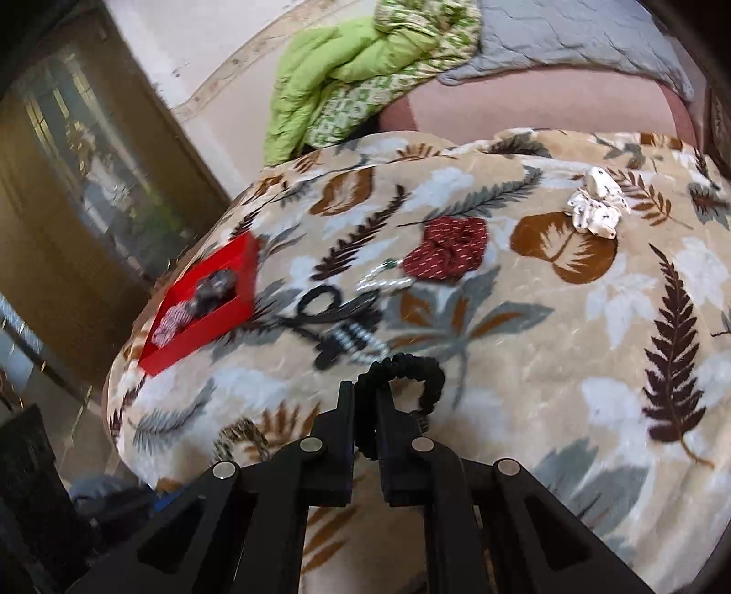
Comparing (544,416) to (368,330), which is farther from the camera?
(368,330)

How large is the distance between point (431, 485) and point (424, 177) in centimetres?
43.7

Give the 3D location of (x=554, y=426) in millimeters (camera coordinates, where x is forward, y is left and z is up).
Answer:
(131, -118, -66)

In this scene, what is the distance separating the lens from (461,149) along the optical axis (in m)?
0.430

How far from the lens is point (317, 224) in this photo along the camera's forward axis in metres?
0.458

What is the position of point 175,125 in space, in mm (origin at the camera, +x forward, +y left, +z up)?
(802, 797, 826)

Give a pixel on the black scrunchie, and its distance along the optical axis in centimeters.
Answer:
[406, 372], 11.9 centimeters

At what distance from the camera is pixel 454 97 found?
16.20 inches

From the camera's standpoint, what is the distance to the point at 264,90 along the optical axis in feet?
2.407

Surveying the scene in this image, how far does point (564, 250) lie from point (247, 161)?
124.7cm

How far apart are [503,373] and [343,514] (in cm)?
13.7

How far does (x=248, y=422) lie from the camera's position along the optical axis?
9.16 inches

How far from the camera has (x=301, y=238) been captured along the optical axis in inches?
17.69

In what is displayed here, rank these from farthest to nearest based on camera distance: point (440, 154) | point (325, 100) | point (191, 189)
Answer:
point (191, 189) → point (325, 100) → point (440, 154)

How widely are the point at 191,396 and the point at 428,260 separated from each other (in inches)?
12.07

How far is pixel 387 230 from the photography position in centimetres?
36.4

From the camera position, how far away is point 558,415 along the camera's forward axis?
0.441 feet

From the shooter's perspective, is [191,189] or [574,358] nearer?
[574,358]
